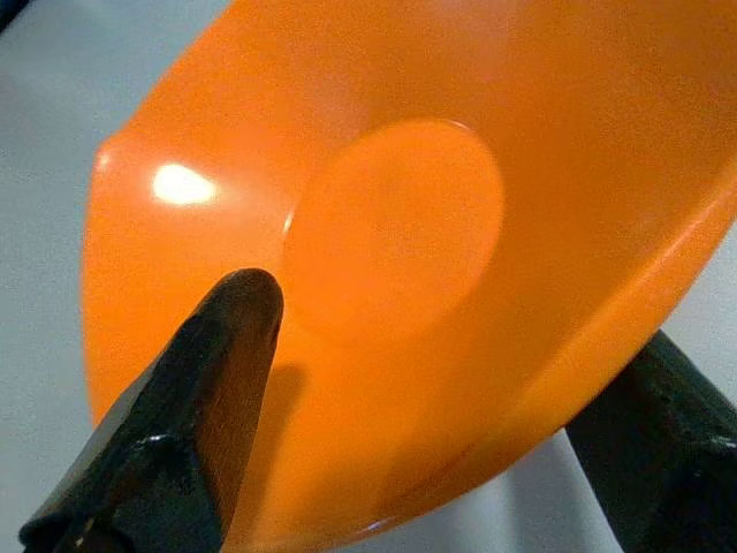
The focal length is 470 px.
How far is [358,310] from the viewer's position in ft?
0.47

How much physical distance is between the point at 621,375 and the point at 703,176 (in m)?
0.03

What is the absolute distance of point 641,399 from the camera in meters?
0.07

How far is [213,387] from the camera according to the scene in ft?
0.21

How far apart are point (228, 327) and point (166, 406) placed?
0.055 ft

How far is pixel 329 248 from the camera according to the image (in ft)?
0.53

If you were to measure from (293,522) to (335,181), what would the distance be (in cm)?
11.5

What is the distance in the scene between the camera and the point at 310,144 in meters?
0.18

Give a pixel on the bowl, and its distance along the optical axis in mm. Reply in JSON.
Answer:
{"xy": [393, 229], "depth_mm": 146}

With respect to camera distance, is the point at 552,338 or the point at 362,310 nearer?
the point at 552,338

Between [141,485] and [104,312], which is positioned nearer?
[141,485]

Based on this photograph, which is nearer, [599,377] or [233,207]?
[599,377]

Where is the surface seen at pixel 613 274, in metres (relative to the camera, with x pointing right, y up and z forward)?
(0.034, -0.001, 0.065)

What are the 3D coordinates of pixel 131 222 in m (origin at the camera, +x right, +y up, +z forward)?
(-0.090, 0.018, 0.176)

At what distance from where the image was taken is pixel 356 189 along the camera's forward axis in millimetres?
162

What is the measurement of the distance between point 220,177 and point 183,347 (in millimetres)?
123

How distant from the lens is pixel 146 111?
0.576 feet

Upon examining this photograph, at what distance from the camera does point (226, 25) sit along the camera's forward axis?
169mm
